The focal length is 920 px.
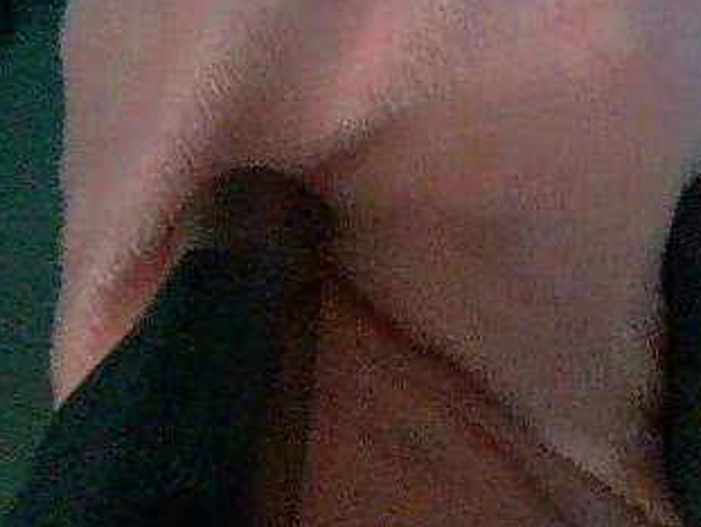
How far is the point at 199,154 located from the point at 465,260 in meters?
0.030

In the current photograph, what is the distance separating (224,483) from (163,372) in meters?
0.011

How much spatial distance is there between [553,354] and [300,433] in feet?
0.082

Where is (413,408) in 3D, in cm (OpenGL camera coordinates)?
(0.7, -1.5, -9.4)

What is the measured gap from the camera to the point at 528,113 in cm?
8.6

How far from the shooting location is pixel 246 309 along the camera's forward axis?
0.074 meters

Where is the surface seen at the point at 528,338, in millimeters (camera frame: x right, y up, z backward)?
(17, -7, -88)

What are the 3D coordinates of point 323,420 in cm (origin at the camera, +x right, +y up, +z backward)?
(-0.3, -1.6, -9.5)

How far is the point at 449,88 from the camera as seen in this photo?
88 millimetres

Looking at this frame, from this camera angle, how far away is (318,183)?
0.095 m

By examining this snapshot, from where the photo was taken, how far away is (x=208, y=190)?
9.2 centimetres

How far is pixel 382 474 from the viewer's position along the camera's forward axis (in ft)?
0.304

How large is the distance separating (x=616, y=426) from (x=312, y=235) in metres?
0.034

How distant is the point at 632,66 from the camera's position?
8.5 cm

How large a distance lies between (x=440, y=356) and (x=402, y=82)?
0.092 feet

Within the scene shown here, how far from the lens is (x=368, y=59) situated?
9.0 centimetres

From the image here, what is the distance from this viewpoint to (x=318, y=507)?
0.302 feet
